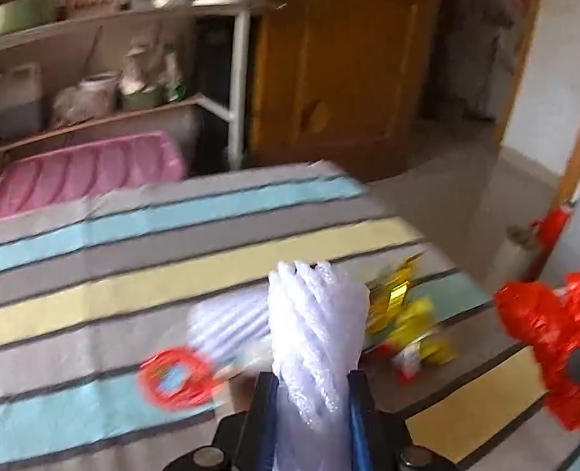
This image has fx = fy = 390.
Query: Camera distance of the point at 385,70?
Result: 1392 millimeters
Query: Please estimate how far the point at 570,449 lies from the point at 240,417.
Result: 258 millimeters
Query: How far from the point at 385,70 is the point at 529,455?
Result: 1460 millimeters
Query: Taking 200 millimeters as the threshold, is the point at 209,258 beyond it from the camera?
Result: yes
Query: What is the Euclidean distance between the point at 16,165 and the point at 209,258?
Result: 983 millimeters
Query: Which is at less depth: the point at 240,417 or the point at 458,207?
Result: the point at 240,417
Query: Guess how far the point at 529,455 is from the lens.
Result: 191 millimeters
Query: Please tell me the depth of the point at 570,449 as seen from the camera.
Result: 190 millimeters
